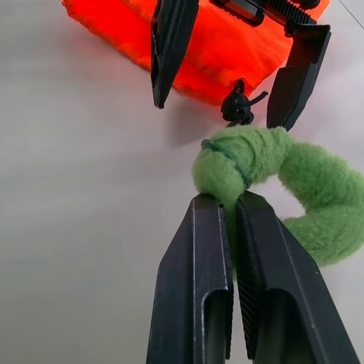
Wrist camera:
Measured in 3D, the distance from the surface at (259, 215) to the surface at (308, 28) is 139 millimeters.
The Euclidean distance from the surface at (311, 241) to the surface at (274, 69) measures 155 millimeters.
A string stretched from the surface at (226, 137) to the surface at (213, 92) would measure 116 millimeters.
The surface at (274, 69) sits 208 millimeters from the camera.
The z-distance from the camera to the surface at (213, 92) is 201 millimeters.
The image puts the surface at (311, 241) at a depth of 91 millimeters.
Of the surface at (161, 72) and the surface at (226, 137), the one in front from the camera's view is the surface at (226, 137).
